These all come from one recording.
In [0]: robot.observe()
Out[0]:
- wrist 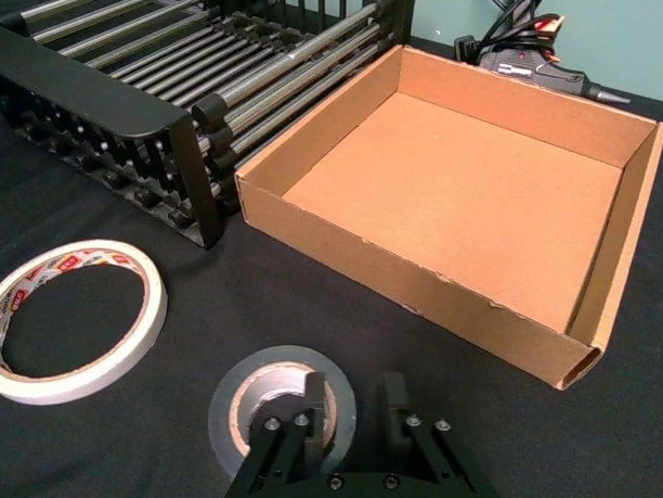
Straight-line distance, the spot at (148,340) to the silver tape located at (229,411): 0.06 metres.
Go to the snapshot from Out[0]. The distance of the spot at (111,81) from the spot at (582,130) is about 0.31 metres.
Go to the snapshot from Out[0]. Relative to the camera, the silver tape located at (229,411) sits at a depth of 0.18 metres.
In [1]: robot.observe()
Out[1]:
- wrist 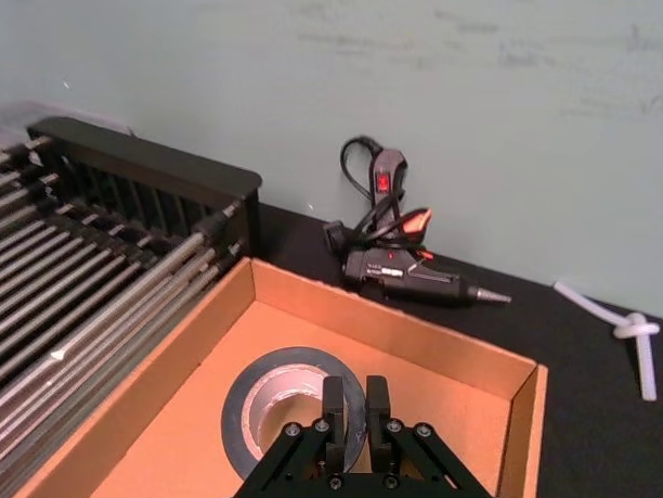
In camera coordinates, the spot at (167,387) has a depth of 0.25 metres.
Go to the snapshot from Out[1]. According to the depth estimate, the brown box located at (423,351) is 0.27 metres from the camera.
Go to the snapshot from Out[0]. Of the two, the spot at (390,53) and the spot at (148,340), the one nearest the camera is the spot at (148,340).
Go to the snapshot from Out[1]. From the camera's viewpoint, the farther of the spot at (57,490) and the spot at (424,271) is the spot at (424,271).
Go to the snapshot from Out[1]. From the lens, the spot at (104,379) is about 0.22 metres away.
